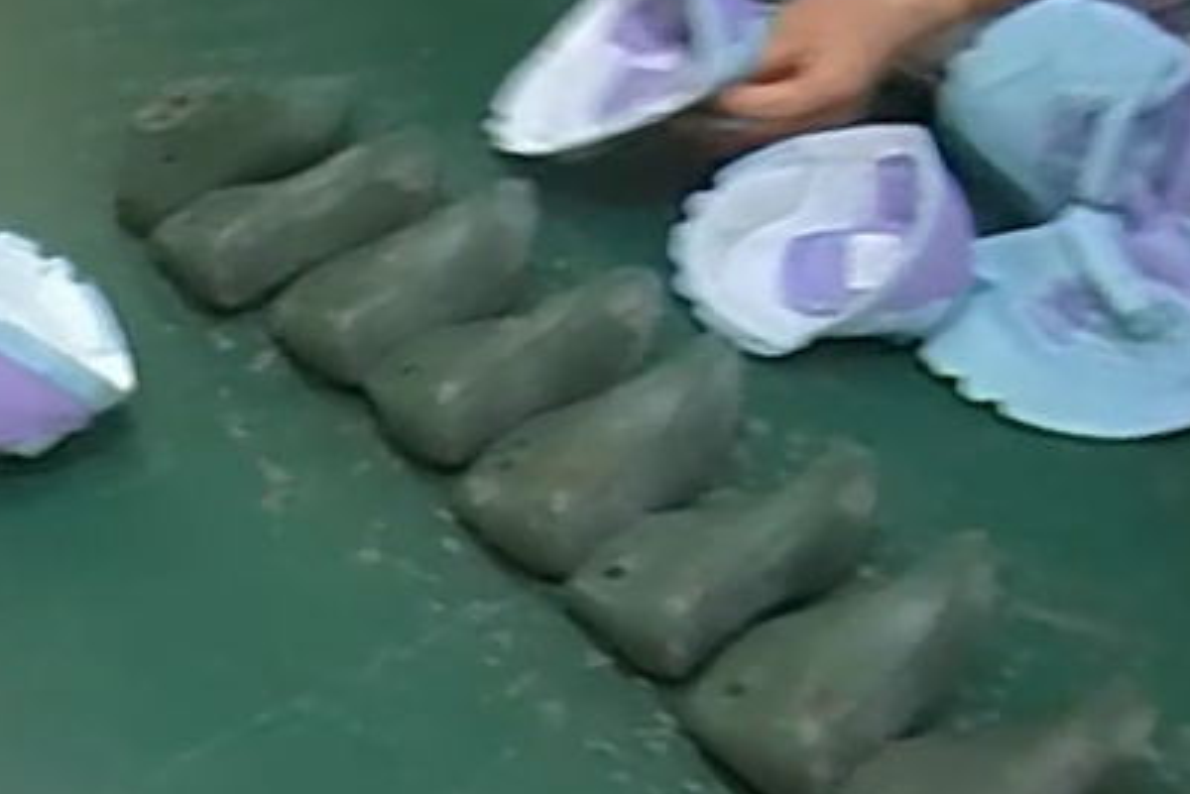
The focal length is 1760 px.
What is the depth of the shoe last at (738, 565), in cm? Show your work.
Edge pixels: (597, 644), (872, 467)
Physical span: about 13.4 cm
Apparent span = sqrt((872 - 597)^2 + (644 - 467)^2) = 327 px
Distance = focal length * physical span / apparent span = 1760 * 13.4 / 327 = 72.1 cm
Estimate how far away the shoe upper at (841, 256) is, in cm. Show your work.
Edge pixels: (668, 242), (975, 240)
Physical span: about 15.0 cm
Apparent span = sqrt((975 - 668)^2 + (242 - 240)^2) = 307 px
Distance = focal length * physical span / apparent span = 1760 * 15.0 / 307 = 86.0 cm
